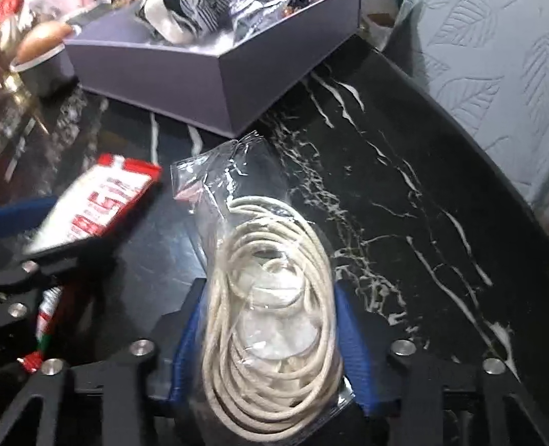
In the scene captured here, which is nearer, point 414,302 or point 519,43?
point 414,302

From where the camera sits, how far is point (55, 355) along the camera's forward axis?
121mm

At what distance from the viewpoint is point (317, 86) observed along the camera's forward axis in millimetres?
226

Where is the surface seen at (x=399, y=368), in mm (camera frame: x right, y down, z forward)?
(33, 39, 72)

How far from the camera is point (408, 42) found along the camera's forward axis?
1.462 ft

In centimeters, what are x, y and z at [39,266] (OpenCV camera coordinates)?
(-10.3, 2.1, 11.0)

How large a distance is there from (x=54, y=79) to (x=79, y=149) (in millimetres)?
140

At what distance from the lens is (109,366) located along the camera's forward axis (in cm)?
6.8

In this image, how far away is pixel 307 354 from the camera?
0.334 ft

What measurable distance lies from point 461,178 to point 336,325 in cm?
12.7

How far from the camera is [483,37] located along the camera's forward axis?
324 mm

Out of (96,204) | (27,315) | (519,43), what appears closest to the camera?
(27,315)

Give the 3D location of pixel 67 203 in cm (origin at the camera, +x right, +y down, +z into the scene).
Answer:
(-12.3, -1.0, 16.0)

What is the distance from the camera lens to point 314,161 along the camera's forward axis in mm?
181

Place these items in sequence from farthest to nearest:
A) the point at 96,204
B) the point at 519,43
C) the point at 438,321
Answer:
the point at 519,43, the point at 96,204, the point at 438,321

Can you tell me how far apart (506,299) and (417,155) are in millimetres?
101

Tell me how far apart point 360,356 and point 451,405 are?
0.100ft

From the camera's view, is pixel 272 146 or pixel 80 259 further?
pixel 272 146

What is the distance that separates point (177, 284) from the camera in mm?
143

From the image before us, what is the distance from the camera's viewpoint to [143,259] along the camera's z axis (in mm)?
152

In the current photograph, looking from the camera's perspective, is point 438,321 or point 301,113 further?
point 301,113

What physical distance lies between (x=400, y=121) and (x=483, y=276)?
12.0cm

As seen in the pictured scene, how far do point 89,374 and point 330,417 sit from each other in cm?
8.8
